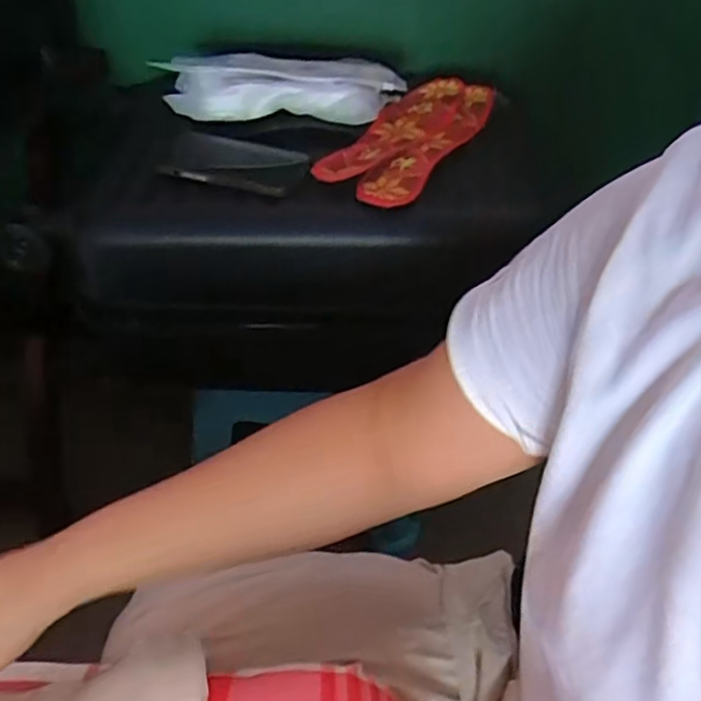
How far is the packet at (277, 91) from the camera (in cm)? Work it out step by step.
Edges: (175, 86), (407, 91)
Actual span ≈ 25.3 cm
Apparent span = sqrt((407 - 175)^2 + (91 - 86)^2) = 232 px
Focal length ≈ 660 px
Depth = focal length * actual span / apparent span = 660 * 25.3 / 232 = 72.0 cm
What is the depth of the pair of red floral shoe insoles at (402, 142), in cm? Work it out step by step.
Edges: (355, 198), (493, 88)
Actual span ≈ 18.5 cm
Apparent span = sqrt((493 - 355)^2 + (198 - 88)^2) = 176 px
Depth = focal length * actual span / apparent span = 660 * 18.5 / 176 = 69.4 cm
